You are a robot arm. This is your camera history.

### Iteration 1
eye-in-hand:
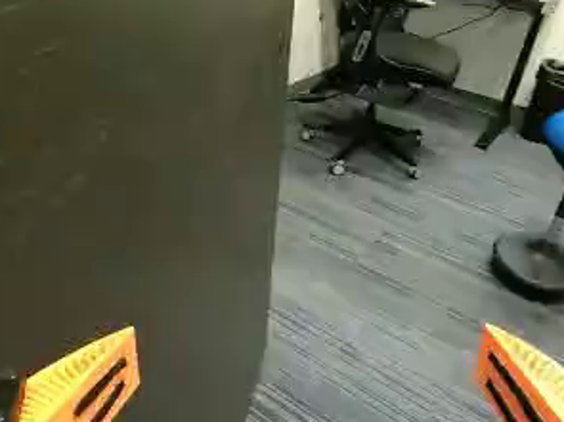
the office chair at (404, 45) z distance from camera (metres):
2.02
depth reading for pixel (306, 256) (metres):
1.64
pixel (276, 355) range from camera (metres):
1.26

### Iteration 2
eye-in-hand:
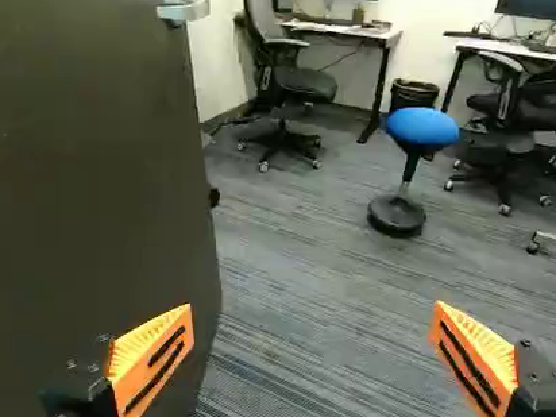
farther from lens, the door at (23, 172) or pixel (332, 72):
pixel (332, 72)
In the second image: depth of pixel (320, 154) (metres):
2.44

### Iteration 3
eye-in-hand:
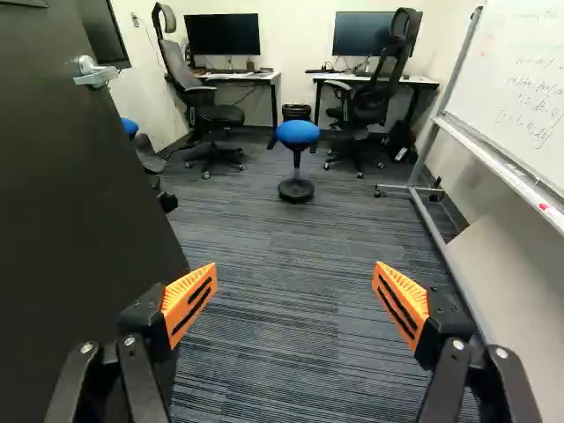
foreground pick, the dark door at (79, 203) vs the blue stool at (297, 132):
dark door
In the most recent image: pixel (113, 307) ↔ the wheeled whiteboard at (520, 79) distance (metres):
1.67
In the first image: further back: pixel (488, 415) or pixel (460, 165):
pixel (460, 165)
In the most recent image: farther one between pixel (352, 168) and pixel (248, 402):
pixel (352, 168)
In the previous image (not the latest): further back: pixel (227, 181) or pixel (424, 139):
pixel (227, 181)
